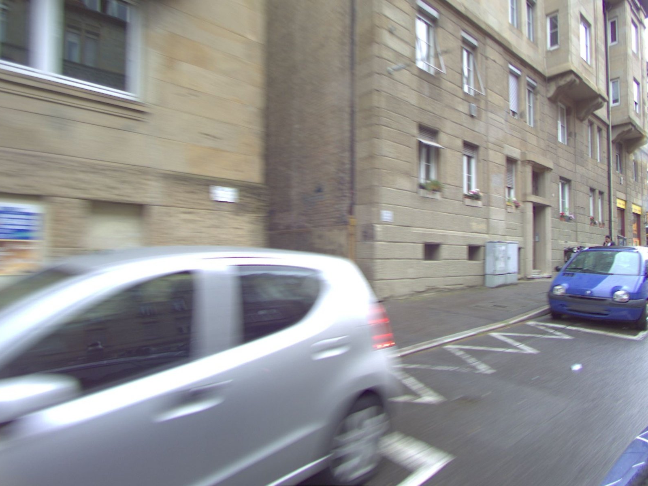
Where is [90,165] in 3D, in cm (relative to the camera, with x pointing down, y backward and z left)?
(-100, -536, 312)

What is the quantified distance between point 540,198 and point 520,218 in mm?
1368

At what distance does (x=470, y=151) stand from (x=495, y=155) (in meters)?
1.16

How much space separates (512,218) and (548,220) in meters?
2.75

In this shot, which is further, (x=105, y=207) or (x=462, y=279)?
(x=462, y=279)

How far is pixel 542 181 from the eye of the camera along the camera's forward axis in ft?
50.3

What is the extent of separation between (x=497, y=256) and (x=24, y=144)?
11.4 meters

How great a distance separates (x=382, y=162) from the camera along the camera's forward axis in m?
9.25

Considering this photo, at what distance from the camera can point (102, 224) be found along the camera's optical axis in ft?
18.6

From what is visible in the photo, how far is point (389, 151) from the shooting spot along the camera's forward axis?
9361 millimetres

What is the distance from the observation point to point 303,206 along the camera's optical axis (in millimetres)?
11174

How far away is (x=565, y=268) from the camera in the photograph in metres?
8.33

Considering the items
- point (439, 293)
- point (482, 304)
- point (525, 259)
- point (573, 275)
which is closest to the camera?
point (573, 275)

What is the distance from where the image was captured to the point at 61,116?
17.2 ft

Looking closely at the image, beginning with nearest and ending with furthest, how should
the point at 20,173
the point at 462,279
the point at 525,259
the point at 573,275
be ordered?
the point at 20,173 < the point at 573,275 < the point at 462,279 < the point at 525,259

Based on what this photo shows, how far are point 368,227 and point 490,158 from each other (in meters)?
5.77

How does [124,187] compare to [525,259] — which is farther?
[525,259]

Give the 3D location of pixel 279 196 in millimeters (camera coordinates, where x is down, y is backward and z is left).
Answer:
(-1344, -12127, 1354)

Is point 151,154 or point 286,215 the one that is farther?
point 286,215

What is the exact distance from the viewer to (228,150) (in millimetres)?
6741

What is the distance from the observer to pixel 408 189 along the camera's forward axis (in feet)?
32.2

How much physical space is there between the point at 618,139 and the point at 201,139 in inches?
942

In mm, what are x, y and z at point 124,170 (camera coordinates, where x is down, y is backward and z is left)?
(-974, -5617, 2779)
